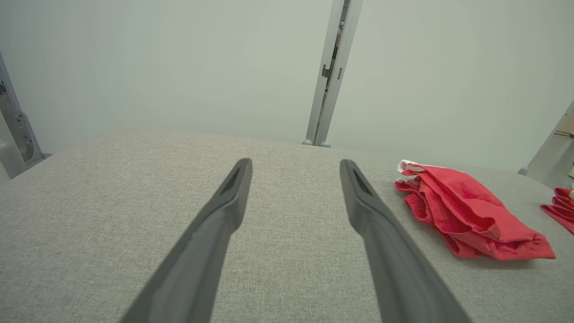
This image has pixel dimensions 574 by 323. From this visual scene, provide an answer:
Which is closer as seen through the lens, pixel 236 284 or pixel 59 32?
pixel 236 284

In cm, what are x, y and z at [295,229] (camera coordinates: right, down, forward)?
(0.9, 8.7, 25.3)

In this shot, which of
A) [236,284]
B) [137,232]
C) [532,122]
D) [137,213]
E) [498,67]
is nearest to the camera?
[236,284]

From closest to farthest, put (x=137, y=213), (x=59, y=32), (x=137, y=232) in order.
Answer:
(x=137, y=232) < (x=137, y=213) < (x=59, y=32)

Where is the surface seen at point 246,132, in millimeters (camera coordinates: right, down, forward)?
(-141, -80, 772)

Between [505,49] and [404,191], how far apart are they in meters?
0.757

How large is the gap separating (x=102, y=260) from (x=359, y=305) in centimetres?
23.7

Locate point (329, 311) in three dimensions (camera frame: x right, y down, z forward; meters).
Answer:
(0.036, 0.135, 0.186)

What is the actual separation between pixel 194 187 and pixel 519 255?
0.395 m

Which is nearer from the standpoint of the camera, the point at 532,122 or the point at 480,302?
the point at 480,302

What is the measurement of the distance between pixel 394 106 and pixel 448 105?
0.202 metres

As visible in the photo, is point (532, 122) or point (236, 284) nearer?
point (236, 284)

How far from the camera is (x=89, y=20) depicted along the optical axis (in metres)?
0.580

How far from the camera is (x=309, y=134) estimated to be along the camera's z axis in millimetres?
793

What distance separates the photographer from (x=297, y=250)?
0.758 ft

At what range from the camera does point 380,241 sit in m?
0.066

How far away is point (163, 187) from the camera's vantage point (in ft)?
0.934

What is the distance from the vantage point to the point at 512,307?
206mm

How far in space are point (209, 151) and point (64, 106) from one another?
69.6 cm

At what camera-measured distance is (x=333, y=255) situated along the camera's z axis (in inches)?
9.09

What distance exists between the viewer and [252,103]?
2.372 feet

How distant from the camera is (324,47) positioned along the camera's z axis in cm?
65.1

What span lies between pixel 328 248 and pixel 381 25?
65.7 cm
